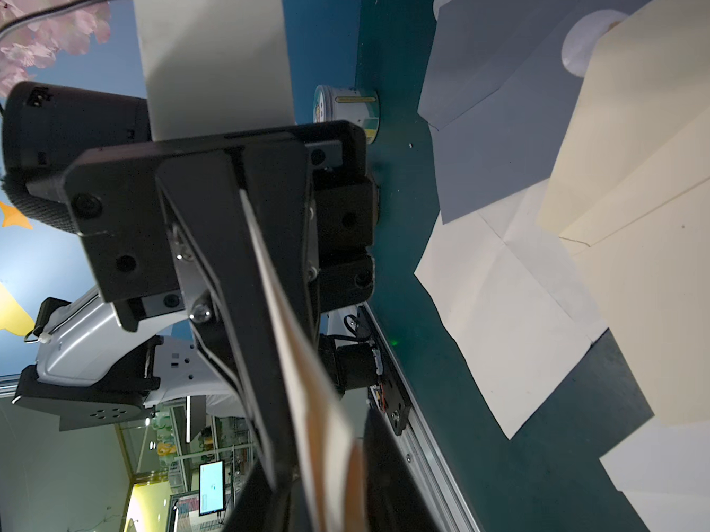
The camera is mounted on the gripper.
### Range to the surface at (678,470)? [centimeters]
20.8 cm

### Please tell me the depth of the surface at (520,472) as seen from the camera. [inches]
12.6 in

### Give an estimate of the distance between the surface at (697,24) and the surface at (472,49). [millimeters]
173 mm

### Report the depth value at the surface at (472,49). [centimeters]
29.9 cm

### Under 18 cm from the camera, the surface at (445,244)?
no

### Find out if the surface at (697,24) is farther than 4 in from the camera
yes

